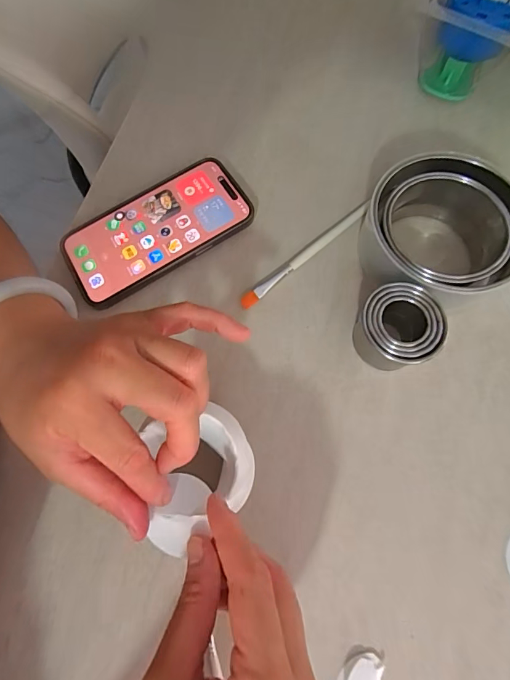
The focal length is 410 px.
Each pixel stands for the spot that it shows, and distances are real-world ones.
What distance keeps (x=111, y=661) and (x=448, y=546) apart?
22.5 cm

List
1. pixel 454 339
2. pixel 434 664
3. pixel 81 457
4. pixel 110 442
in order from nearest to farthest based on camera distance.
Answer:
pixel 110 442 → pixel 81 457 → pixel 434 664 → pixel 454 339

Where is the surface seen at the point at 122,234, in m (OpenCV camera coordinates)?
(-0.116, -0.094, 0.345)

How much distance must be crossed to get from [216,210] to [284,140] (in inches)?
4.22

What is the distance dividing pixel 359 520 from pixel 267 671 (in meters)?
0.14

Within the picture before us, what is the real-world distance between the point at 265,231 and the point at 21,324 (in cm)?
20.5

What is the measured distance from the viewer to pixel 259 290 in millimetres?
335

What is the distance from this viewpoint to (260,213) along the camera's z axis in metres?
0.36

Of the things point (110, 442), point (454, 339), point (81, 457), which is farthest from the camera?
point (454, 339)

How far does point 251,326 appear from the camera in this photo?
32.9 centimetres

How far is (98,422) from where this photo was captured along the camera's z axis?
20.4cm

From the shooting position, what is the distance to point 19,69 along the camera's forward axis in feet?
1.48

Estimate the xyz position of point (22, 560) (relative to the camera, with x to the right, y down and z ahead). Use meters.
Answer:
(-0.159, 0.145, 0.302)

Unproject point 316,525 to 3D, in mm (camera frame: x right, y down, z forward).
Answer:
(41, 119, 304)

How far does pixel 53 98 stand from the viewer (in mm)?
470

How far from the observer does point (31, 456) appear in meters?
0.23

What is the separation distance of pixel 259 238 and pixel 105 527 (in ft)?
0.81

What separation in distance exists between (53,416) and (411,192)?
287mm

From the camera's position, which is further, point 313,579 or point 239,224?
point 239,224

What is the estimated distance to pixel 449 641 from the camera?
11.31 inches

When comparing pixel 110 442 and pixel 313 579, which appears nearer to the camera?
pixel 110 442

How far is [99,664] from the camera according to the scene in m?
0.29
